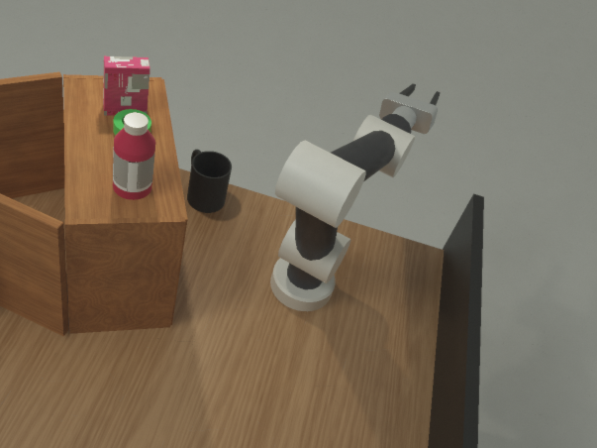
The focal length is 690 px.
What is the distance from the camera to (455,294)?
1.180 meters

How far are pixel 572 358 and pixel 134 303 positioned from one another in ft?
4.962

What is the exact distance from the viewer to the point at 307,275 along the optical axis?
1.152 metres

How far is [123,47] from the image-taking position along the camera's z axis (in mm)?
2663

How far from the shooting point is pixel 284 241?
111.9 centimetres

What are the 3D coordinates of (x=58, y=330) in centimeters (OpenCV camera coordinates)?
(-37.1, 16.5, 104.3)

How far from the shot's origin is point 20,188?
120.8 cm

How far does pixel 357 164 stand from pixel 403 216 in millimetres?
1379

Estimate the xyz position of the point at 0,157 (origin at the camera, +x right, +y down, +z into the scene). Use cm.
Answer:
(-50.5, -11.3, 113.7)

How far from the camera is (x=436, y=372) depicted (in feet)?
3.779

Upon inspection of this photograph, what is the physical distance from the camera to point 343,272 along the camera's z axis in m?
1.273

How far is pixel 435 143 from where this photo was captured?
2.664 meters

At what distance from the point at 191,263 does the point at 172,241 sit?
0.855 feet

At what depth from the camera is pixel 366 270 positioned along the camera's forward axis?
1289 mm

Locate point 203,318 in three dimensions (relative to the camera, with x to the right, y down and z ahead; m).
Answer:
(-0.158, 0.158, 1.135)
